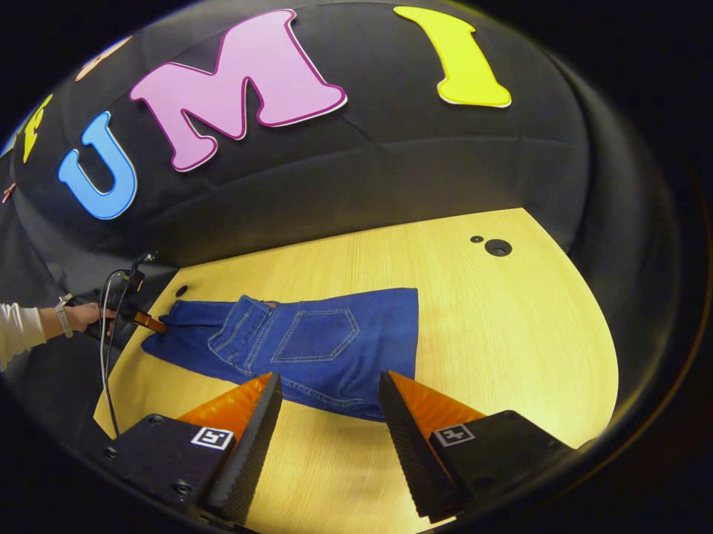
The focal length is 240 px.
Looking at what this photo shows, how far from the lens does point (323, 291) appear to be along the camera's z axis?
0.448m

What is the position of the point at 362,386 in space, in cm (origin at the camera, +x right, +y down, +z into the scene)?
(1.2, 15.8, 24.5)

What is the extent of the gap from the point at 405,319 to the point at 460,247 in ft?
0.711

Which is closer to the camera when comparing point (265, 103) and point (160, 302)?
point (265, 103)

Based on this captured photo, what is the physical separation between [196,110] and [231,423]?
49.2cm

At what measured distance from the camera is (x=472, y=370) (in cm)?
24.8

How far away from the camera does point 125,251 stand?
499 mm

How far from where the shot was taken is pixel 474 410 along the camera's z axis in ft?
0.278

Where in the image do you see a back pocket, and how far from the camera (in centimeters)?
(316, 334), 33.1 centimeters

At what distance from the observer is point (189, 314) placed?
0.477 m

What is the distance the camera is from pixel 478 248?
1.375 feet

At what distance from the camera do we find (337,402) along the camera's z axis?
23.9 cm

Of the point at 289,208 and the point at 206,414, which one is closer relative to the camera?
the point at 206,414

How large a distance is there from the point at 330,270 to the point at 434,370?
1.020ft

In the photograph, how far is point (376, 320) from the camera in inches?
12.85

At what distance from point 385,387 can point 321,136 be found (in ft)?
1.353

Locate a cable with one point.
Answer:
(104,371)

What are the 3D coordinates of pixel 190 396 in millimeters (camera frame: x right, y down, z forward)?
(-291, 271, 289)
